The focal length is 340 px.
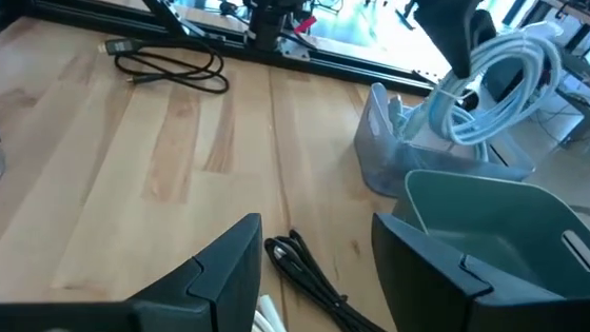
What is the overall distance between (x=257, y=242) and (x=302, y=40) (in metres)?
0.60

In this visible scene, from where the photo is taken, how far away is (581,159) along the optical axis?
262.2 centimetres

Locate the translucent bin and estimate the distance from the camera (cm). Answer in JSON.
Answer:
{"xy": [399, 158], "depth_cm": 40.0}

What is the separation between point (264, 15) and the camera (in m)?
0.55

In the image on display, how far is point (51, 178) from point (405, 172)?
36.6cm

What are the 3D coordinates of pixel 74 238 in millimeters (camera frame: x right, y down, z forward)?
(-179, 59, 276)

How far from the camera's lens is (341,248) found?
34.6cm

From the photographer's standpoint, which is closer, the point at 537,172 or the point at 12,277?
the point at 12,277

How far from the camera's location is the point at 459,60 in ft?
1.09

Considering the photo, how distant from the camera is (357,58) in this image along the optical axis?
2.180ft

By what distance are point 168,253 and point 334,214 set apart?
0.18 metres

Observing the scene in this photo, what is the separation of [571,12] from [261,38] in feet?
11.23

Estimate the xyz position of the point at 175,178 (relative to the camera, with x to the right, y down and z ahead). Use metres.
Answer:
(-0.123, 0.013, 0.354)

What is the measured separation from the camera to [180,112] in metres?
0.44

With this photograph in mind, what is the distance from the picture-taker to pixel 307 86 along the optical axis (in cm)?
57.5

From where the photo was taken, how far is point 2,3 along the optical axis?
0.46 meters

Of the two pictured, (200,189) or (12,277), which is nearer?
(12,277)

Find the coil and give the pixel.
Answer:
(494, 80)

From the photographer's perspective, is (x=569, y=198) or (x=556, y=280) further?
(x=569, y=198)
